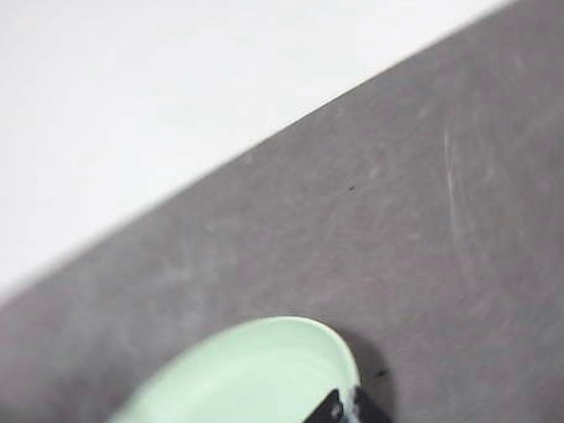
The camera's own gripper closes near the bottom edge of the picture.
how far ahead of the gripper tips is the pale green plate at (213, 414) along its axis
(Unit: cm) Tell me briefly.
Close to 18.8 centimeters.

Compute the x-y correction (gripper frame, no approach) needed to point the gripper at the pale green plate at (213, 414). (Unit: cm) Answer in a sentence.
Move 8.3 centimeters left and 12.7 centimeters down.

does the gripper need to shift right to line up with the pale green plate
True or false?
false

